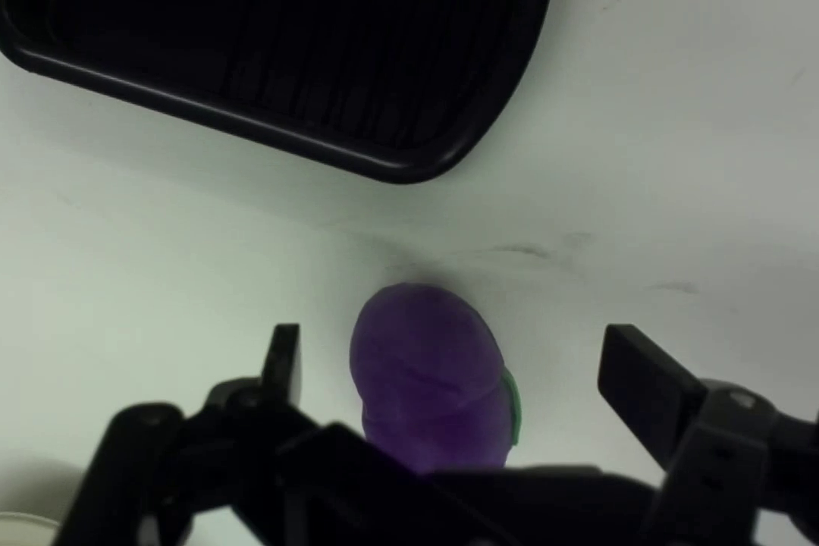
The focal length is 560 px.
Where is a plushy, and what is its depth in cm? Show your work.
Location: (431, 379)
Opposite edges: (358, 394), (505, 364)
Apparent size = sqrt((505 - 358)^2 + (394 - 364)^2) = 150 px
Actual size ≈ 6.0 cm
Depth = focal length * actual size / apparent size = 560 * 6.0 / 150 = 22.4 cm
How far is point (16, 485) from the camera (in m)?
0.303
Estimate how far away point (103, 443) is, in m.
0.102
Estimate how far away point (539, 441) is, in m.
0.268
